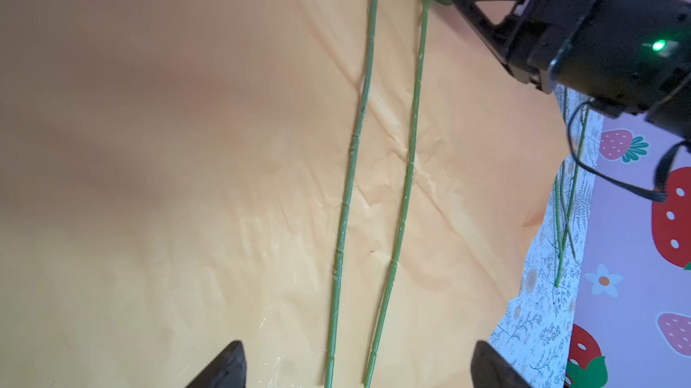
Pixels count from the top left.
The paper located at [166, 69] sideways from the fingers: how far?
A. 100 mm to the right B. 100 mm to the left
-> B
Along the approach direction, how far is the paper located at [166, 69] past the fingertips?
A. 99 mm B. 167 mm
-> A
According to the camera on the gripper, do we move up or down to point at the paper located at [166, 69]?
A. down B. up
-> B
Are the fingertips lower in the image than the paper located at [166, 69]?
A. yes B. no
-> A
